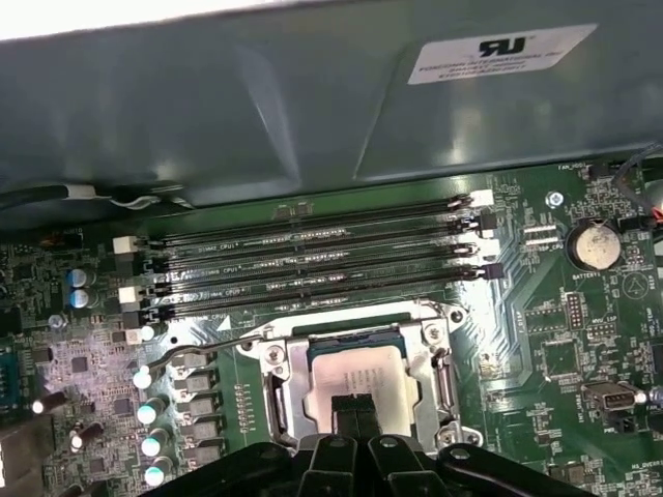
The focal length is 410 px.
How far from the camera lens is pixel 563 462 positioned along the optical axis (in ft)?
0.603

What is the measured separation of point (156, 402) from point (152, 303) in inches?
1.73

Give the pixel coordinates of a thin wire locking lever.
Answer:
[211,347]

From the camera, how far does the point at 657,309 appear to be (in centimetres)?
18.7

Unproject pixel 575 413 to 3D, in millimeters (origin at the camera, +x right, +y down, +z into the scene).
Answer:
(112, 73, 185)

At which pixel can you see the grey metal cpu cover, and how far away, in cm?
[282,390], 17.7 cm

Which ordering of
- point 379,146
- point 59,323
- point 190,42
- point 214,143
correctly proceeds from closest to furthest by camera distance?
point 190,42, point 214,143, point 379,146, point 59,323

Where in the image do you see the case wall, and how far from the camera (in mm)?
(260,104), 87 mm

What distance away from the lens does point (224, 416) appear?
181 millimetres

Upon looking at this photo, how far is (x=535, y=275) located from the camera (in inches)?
7.31

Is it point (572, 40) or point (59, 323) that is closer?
point (572, 40)

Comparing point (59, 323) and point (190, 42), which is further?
point (59, 323)

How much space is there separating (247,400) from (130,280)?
7.2cm

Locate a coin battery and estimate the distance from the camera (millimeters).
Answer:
(595,245), 180 millimeters

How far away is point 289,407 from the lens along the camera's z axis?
0.577 feet

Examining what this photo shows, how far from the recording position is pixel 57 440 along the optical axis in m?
0.179

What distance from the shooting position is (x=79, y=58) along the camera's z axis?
63 mm

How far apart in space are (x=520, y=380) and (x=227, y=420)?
0.435 ft

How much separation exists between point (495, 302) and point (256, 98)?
0.477 feet

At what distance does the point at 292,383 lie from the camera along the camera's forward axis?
0.176 meters

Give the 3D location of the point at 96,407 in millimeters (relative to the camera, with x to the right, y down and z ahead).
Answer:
(-103, 69, 180)
